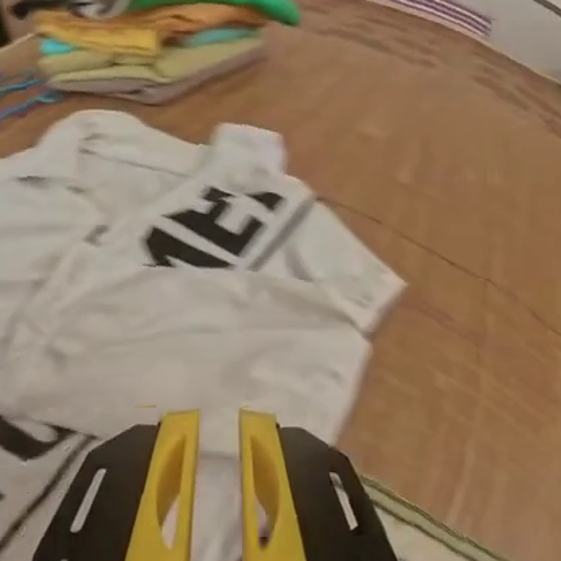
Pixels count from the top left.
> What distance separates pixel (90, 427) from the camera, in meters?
Approximately 0.214 m.
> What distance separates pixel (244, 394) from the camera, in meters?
Approximately 0.243 m.
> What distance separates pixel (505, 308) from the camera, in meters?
Approximately 0.409 m.
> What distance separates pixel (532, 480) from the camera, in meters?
Approximately 0.282 m.
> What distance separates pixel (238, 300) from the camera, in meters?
Approximately 0.311 m.
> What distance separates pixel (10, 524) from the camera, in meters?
Approximately 0.158 m.
